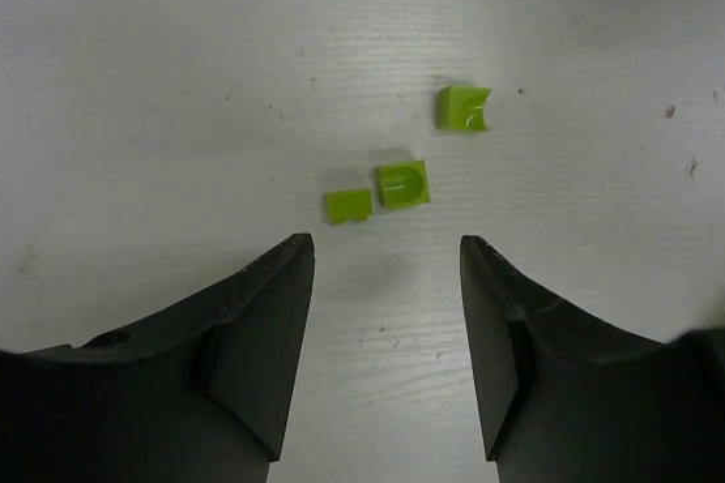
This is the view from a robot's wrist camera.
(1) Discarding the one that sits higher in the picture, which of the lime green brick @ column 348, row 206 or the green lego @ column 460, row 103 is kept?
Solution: the lime green brick
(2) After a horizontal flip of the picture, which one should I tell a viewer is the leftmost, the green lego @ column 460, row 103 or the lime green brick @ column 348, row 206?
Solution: the green lego
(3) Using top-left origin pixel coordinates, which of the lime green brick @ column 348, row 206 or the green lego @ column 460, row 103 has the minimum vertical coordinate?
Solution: the green lego
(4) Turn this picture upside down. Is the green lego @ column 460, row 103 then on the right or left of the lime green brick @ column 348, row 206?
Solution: left
